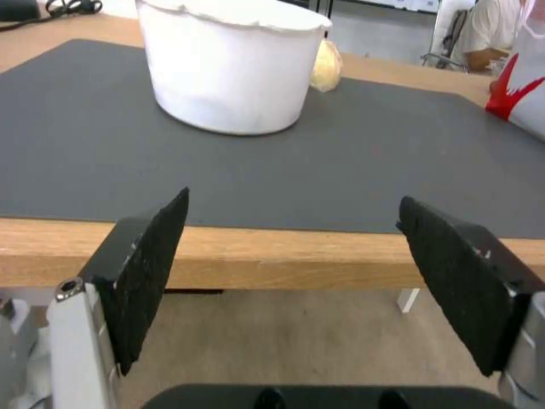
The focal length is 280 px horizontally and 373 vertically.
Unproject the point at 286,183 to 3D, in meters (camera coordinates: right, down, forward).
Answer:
(0.014, -0.016, 0.262)

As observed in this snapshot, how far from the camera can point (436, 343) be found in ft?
3.82

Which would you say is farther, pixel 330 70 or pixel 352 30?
pixel 352 30

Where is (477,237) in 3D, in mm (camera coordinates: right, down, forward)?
(69, 8, 92)

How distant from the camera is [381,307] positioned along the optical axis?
1.26 m

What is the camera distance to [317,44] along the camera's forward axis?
0.30m

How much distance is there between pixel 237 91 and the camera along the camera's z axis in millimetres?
281

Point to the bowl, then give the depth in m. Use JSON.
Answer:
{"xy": [230, 65], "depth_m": 0.265}

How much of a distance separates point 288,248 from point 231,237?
4.3cm

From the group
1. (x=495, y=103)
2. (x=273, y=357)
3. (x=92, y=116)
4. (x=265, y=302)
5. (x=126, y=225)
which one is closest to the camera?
(x=126, y=225)

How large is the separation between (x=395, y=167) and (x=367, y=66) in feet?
1.40

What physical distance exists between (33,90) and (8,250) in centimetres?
21.8

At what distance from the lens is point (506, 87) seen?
519 millimetres

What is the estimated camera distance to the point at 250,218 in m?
0.22

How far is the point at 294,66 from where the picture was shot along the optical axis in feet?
0.97

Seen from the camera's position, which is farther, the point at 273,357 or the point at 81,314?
the point at 273,357

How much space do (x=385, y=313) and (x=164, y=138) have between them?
3.954 feet

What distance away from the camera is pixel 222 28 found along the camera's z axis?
0.807ft
